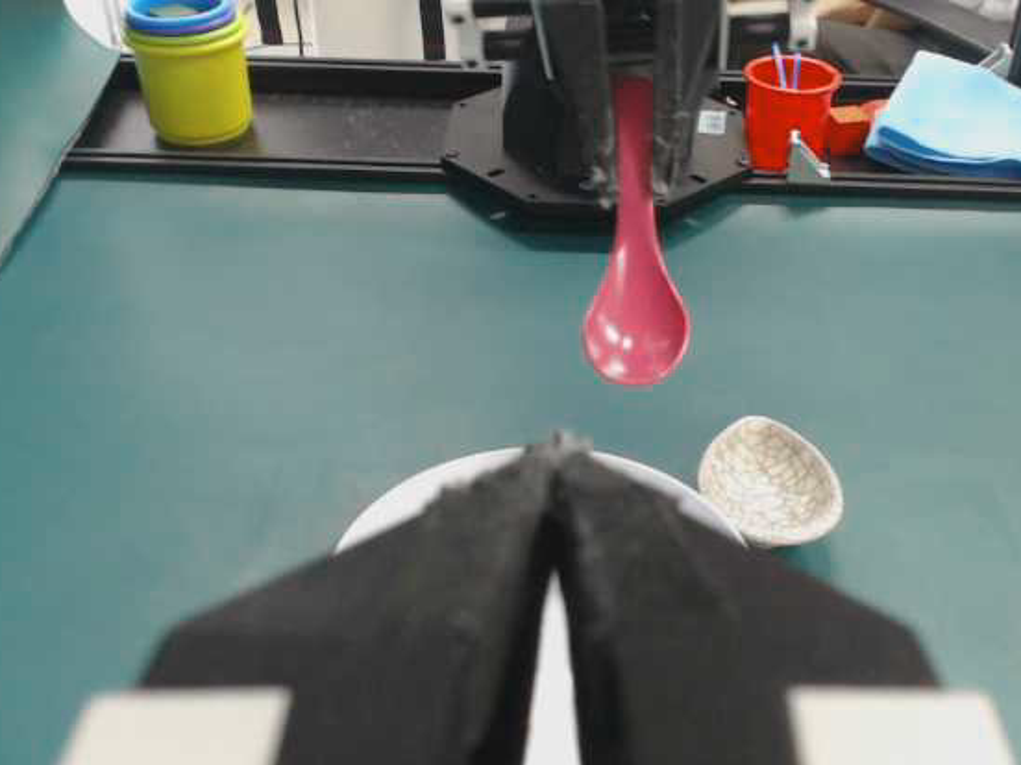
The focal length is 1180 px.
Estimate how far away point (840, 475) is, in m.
0.556
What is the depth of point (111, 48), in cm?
88.8
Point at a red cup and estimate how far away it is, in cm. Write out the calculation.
Location: (790, 106)
Endpoints: (744, 113), (827, 113)
Apparent size = 827 − 744 = 83 px
Physical size ≈ 5.7 cm
Distance from the camera = focal length × physical size ÷ apparent size = 1180 × 5.7 ÷ 83 = 81.0 cm
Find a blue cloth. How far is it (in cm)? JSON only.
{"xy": [986, 117], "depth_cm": 85.2}
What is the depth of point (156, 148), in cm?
81.5
